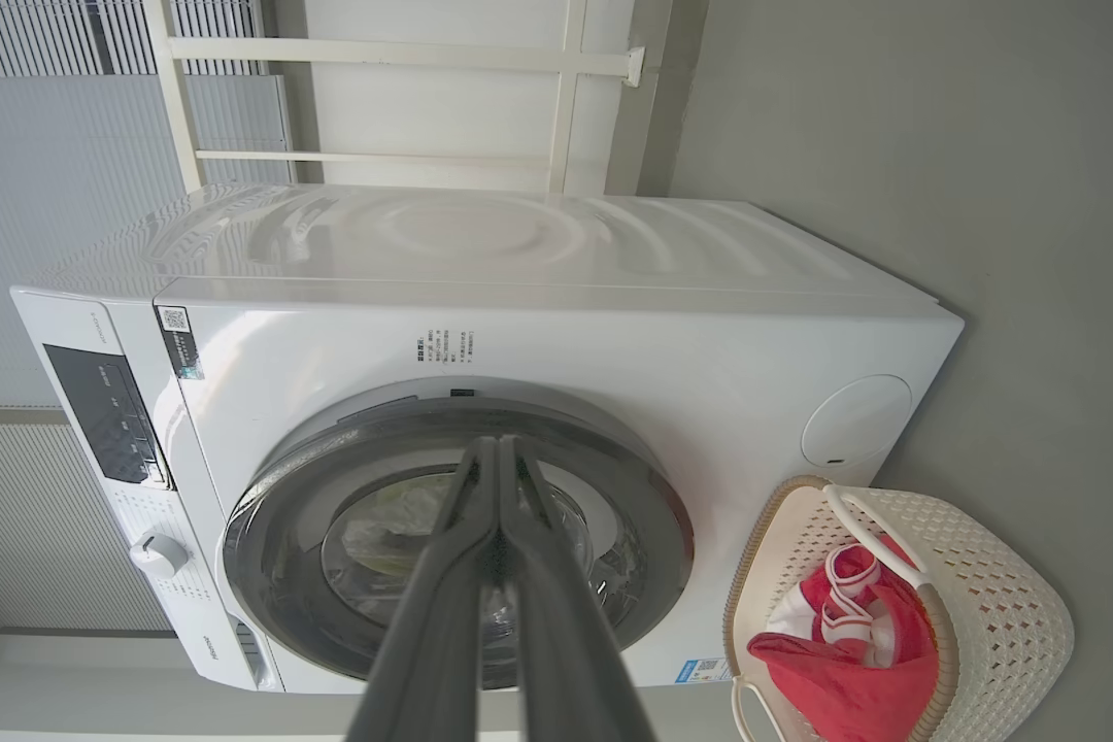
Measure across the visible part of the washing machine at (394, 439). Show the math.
Physical size ≈ 75.5 cm
Opposite edges: (79, 439), (896, 439)
Apparent size = 896 − 79 = 817 px
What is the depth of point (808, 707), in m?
0.407
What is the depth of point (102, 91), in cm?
94.7
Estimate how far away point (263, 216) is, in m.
0.567
